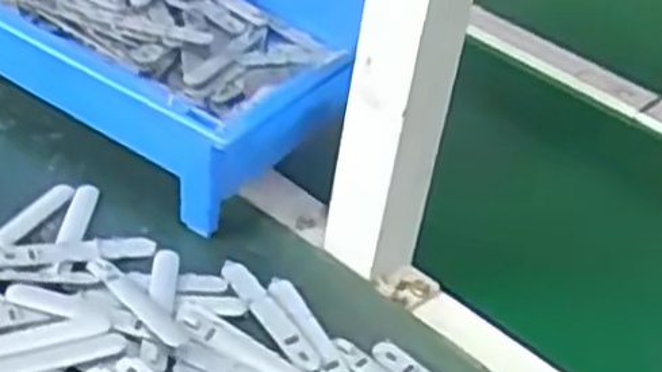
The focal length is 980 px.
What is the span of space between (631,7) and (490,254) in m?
0.34

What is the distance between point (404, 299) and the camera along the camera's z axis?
586mm

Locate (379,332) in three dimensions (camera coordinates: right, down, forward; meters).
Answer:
(0.027, 0.082, 0.552)

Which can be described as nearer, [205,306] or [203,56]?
[205,306]

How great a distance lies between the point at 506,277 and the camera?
1.24m

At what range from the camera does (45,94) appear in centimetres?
65.1

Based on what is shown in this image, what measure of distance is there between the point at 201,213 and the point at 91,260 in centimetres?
8.8

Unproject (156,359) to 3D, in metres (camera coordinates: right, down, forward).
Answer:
(-0.092, 0.092, 0.512)

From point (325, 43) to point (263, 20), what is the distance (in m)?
0.05

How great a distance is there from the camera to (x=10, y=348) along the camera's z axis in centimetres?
49.8

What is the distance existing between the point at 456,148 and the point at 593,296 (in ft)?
0.80

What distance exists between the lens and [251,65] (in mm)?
699

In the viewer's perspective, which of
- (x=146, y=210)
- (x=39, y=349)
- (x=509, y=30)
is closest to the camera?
(x=39, y=349)

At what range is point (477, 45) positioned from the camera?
92.0cm

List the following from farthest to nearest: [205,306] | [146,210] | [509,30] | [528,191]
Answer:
1. [528,191]
2. [509,30]
3. [146,210]
4. [205,306]

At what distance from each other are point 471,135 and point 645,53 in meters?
0.33

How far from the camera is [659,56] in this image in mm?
1259

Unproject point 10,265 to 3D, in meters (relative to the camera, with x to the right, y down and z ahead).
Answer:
(-0.187, 0.047, 0.557)

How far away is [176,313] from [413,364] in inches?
5.31

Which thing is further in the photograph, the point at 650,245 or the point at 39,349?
the point at 650,245

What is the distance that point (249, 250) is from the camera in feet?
1.96

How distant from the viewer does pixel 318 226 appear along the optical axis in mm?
642
